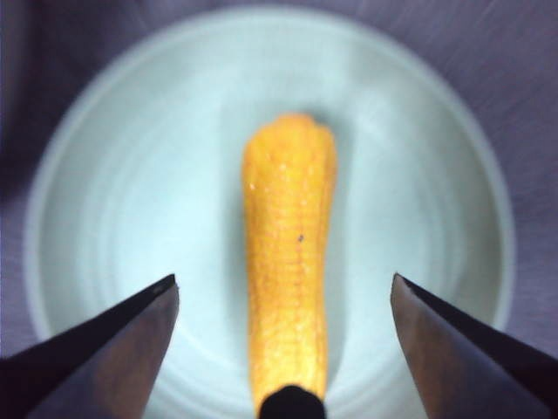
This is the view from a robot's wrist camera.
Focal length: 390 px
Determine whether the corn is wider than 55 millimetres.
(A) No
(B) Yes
A

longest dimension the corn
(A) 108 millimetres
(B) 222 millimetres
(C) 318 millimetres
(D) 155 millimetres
A

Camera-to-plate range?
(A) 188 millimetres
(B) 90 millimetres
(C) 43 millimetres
A

